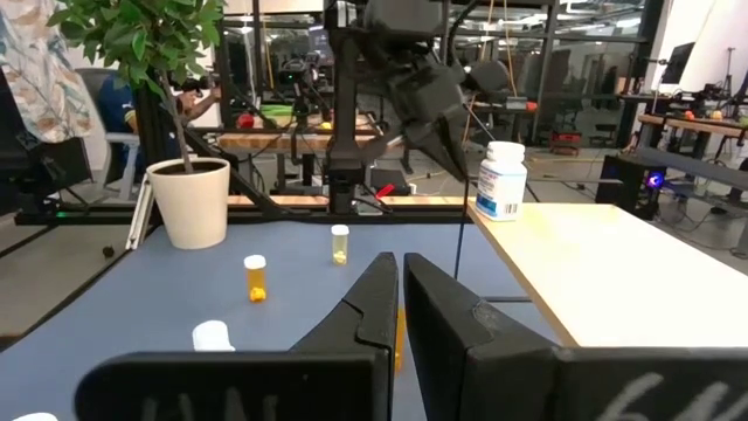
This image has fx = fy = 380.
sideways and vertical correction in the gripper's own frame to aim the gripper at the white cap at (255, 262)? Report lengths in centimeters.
16.6cm to the left / 18.8cm down.
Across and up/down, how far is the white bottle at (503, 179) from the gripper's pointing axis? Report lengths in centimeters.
12.9cm to the right / 6.0cm down.
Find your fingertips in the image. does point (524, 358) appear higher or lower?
Lower.
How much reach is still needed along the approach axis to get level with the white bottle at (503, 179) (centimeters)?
About 30.0cm.
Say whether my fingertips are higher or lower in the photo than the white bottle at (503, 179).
Lower.
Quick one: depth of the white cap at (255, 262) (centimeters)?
About 50.2cm.
